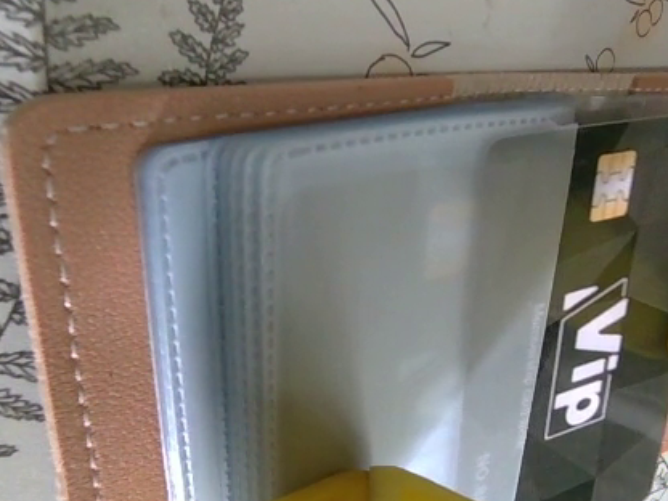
Between the black credit card at (602,368) and the surface at (243,66), how far is it?
a: 8.5 cm
b: 28.6 cm
c: 52.3 cm
d: 15.6 cm
a: 8.5 cm
Is the surface at (243,66) farther from the camera than the black credit card at (602,368), or is it the other way around?
a: the surface at (243,66)
b: the black credit card at (602,368)
b: the black credit card at (602,368)
how far away is the surface at (667,386) from the surface at (472,172)
a: 8.0 cm
b: 2.3 cm
c: 15.1 cm
d: 4.3 cm
a: 8.0 cm
Tell me if the surface at (667,386) is beyond 20 cm from the camera.
a: No
b: Yes
a: No
